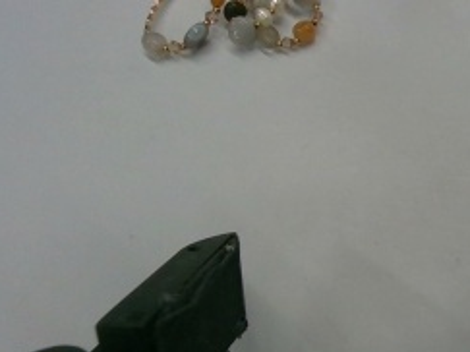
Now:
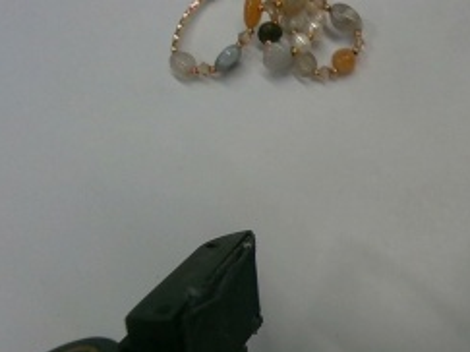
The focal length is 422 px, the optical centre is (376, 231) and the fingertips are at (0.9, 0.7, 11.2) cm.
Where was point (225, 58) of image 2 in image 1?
[193, 35]
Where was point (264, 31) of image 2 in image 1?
[229, 10]
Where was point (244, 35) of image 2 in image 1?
[211, 14]
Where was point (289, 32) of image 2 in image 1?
[253, 11]
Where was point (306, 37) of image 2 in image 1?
[268, 11]
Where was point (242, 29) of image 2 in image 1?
[209, 9]
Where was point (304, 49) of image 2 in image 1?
[266, 22]
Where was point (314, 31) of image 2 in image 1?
[275, 6]
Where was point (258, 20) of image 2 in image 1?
[223, 1]
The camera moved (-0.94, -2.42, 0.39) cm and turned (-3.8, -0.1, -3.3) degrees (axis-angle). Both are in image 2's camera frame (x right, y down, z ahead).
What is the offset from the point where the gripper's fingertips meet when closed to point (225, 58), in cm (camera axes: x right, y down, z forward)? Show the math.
Match in image 1: (193, 35)
Lens distortion: small
With the camera's turn undone = (193, 35) rotated by (3.8, 0.1, 3.3) degrees = (200, -11)
Parallax in y = -11 − 58 = -69 px
Pixels from centre = -11 − 231 = -242 px
Depth = (focal length × move down − pixels from centre × move ahead) / parallax = (422 × (-2.42) − (-242) × 0.39) / (-69) = (-1021.24 − (-94.38)) / (-69) = -926.86 / (-69) = 13.4 cm
Right of the camera = (x − centre x) × depth / focal length = (225 − 376) × 13.4 / 422 = -4.8 cm
Down from the camera = (y − centre y) × depth / focal length = (58 − 231) × 13.4 / 422 = -5.5 cm
From the fingertips = (right, down, depth) − fingertips = (-4.8, -5.5, 13.4) − (0.9, 0.7, 11.2) = (-5.7, -6.2, 2.2) cm
Between the fingers? no
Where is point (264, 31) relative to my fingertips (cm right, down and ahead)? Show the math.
Match in image 1: (229, 10)
Lens distortion: small
With the camera's turn undone = (229, 10) rotated by (3.8, 0.1, 3.3) degrees = (238, -35)
Parallax in y = -35 − 31 = -66 px
Pixels from centre = -35 − 231 = -266 px
Depth = (focal length × move down − pixels from centre × move ahead) / parallax = (422 × (-2.42) − (-266) × 0.39) / (-66) = (-1021.24 − (-103.74)) / (-66) = -917.5 / (-66) = 13.9 cm
Right of the camera = (x − centre x) × depth / focal length = (264 − 376) × 13.9 / 422 = -3.7 cm
Down from the camera = (y − centre y) × depth / focal length = (31 − 231) × 13.9 / 422 = -6.6 cm
From the fingertips = (right, down, depth) − fingertips = (-3.7, -6.6, 13.9) − (0.9, 0.7, 11.2) = (-4.6, -7.3, 2.7) cm
Between the fingers? no
